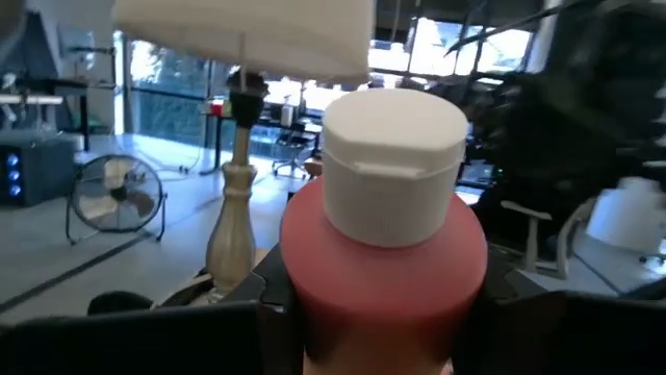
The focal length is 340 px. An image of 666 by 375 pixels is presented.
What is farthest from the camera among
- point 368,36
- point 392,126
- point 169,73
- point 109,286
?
point 169,73

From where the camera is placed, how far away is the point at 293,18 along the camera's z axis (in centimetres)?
25.8

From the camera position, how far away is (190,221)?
282.6cm

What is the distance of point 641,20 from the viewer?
199 millimetres

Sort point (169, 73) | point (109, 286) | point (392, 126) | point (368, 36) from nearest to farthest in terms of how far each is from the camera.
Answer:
point (392, 126)
point (368, 36)
point (109, 286)
point (169, 73)

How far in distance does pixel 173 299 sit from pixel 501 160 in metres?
0.46

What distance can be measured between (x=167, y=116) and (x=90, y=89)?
816 millimetres

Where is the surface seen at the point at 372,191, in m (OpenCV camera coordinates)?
(0.007, 0.000, 0.061)

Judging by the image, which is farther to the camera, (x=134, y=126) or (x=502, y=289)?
(x=134, y=126)

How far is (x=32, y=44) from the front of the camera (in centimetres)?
314.1

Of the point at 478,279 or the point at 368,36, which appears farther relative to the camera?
the point at 368,36

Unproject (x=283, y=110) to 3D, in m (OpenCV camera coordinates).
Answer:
(-0.590, -0.910, 3.856)

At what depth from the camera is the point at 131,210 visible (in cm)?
238.1

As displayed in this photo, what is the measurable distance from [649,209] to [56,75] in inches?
232.19

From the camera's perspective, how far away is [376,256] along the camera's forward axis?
0.07m

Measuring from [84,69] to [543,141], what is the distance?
468.2 centimetres

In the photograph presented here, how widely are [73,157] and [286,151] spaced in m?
2.12

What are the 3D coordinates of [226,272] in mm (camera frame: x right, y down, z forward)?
(-125, 94, 387)

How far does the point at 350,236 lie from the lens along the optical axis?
0.07m

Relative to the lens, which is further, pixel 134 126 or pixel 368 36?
pixel 134 126

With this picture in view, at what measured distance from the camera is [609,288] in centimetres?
250.5

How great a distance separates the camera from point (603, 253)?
319.0 cm

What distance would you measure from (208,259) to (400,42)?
162.23 inches
